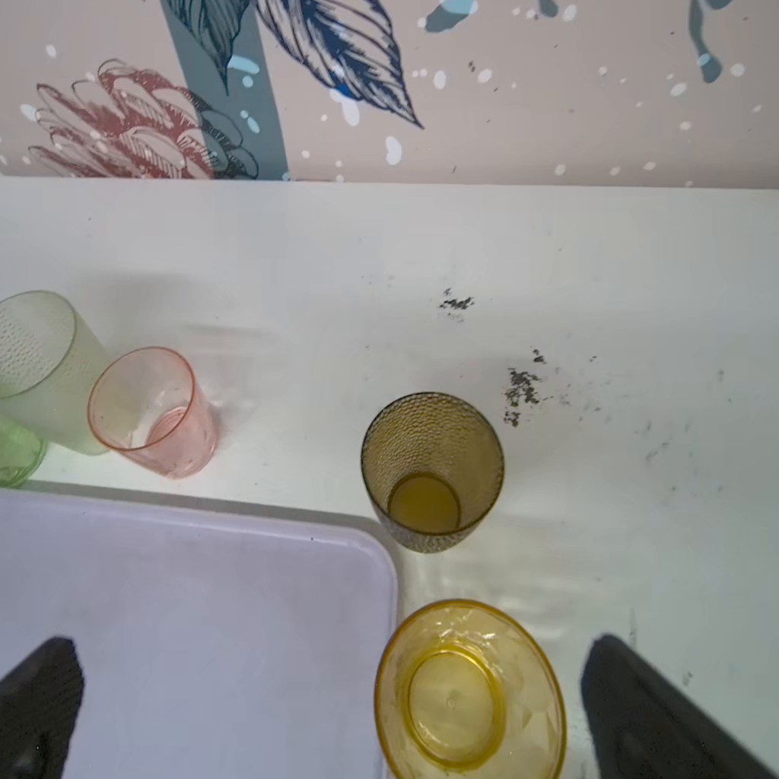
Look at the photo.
Which side of the low pink translucent tumbler at column 149, row 411 are the jaws on in the picture, left or right?
(a) right (b) left
a
State whether the fingertips appear to the right or left of the pale lavender plastic tray at column 225, row 618 in the image.
(a) right (b) left
a
If the robot picked up the low pink translucent tumbler at column 149, row 411, which way would it have to carry it in the image to reach the pale lavender plastic tray at column 225, row 618, down or up?
(a) down (b) up
a
